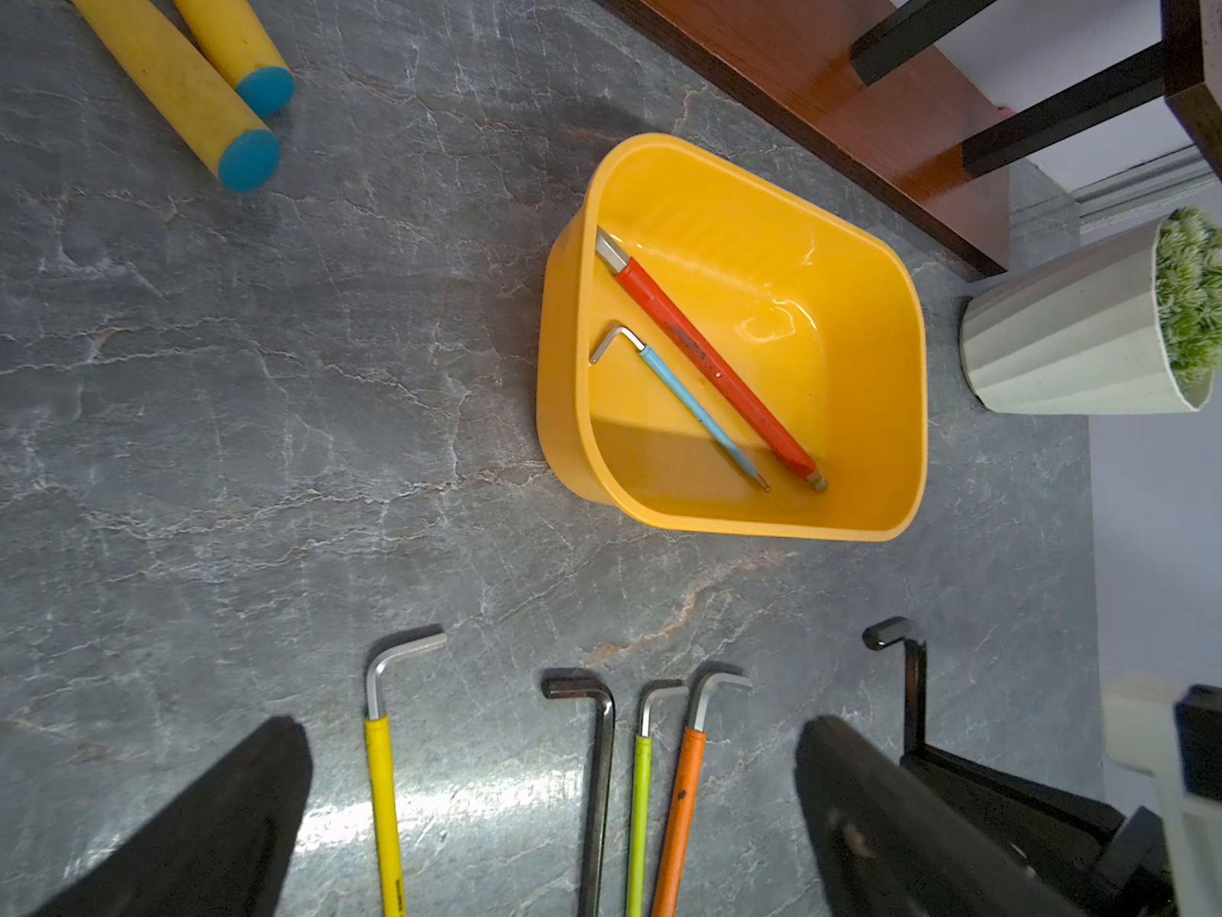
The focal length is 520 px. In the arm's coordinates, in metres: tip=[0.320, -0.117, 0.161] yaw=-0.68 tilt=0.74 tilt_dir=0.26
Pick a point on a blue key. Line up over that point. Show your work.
Blue key: pixel (695, 406)
Where the gripper would land: (383, 612)
Gap right in the image ≈ 0.172 m
Gap up in the image ≈ 0.098 m
Image right, in the arm's axes = (cos(yaw), sin(yaw)) = (cos(-0.68), sin(-0.68)) = (0.778, -0.629)
Image up, in the arm's axes = (-sin(yaw), cos(yaw)) = (0.629, 0.778)
Move = gap right × image right + gap up × image up = 0.172 × (0.778, -0.629) + 0.098 × (0.629, 0.778) = (0.195, -0.032) m
Goal = tip + move = (0.320, -0.117) + (0.195, -0.032) = (0.515, -0.149) m
Distance to move = √(0.195² + (-0.032)²) = 0.198 m
Lined up already (within 0.02 m)? 0.198 ≥ 0.02, so no
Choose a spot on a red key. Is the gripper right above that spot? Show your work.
Red key: pixel (709, 356)
Where the gripper would land: (383, 612)
Gap right in the image ≈ 0.177 m
Gap up in the image ≈ 0.124 m
Image right, in the arm's axes = (cos(yaw), sin(yaw)) = (cos(-0.68), sin(-0.68)) = (0.778, -0.629)
Image up, in the arm's axes = (-sin(yaw), cos(yaw)) = (0.629, 0.778)
Move = gap right × image right + gap up × image up = 0.177 × (0.778, -0.629) + 0.124 × (0.629, 0.778) = (0.216, -0.015) m
Goal = tip + move = (0.320, -0.117) + (0.216, -0.015) = (0.536, -0.132) m
Distance to move = √(0.216² + (-0.015)²) = 0.217 m
Lined up (within 0.02 m)? 0.217 ≥ 0.02, so no
